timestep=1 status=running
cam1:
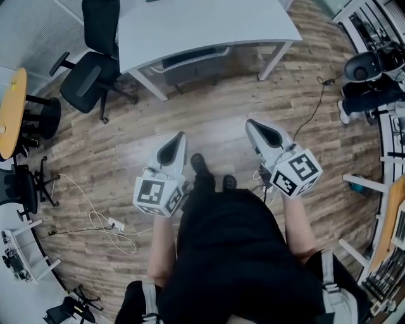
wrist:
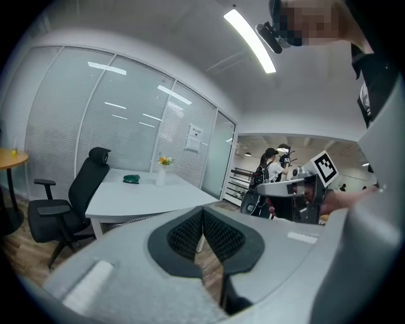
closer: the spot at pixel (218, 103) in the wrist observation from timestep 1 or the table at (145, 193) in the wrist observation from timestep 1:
The table at (145, 193) in the wrist observation from timestep 1.
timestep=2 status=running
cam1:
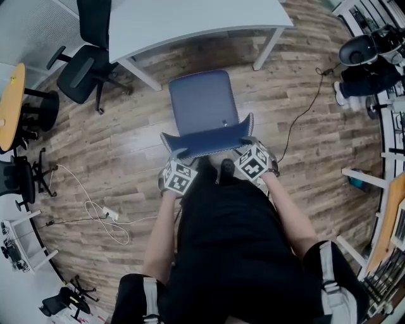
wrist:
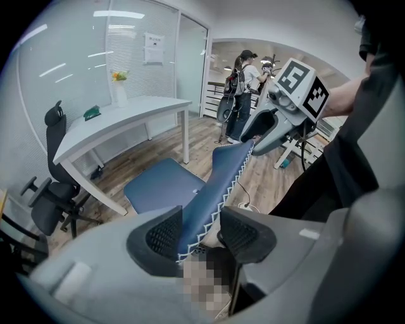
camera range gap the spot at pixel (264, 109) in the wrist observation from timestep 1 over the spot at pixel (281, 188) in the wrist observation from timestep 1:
208 cm.
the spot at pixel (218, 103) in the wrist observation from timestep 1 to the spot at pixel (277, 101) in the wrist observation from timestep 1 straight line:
169 cm.
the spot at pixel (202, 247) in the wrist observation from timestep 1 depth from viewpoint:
98 cm.
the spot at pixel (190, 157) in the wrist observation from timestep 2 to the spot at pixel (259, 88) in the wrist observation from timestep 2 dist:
183 cm.
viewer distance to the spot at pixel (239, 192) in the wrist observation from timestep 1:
250 cm.
